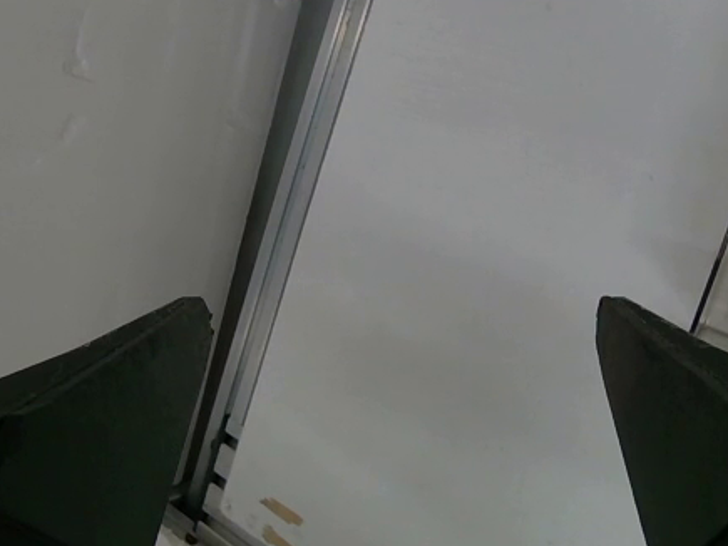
The surface at 471,325 — depth?

~33.9cm

The surface at 9,176 — depth?

~33.2cm

The surface at 116,516 — depth?

~11.3cm

The surface at 271,139 — depth?

~47.0cm

The surface at 30,77 — depth?

~32.2cm

The surface at 47,144 — depth?

~34.2cm

